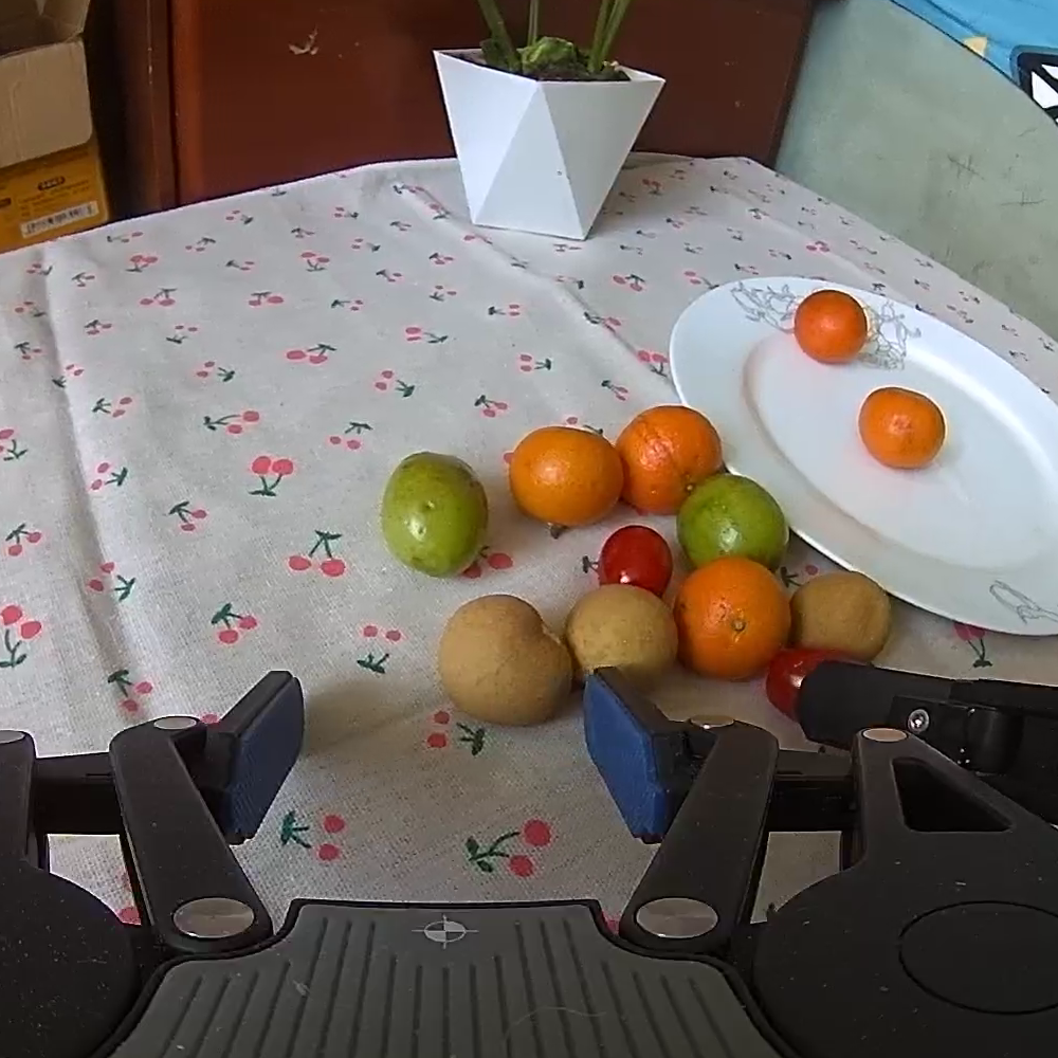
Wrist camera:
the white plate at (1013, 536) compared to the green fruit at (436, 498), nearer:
The green fruit.
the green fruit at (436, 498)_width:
2.6 cm.
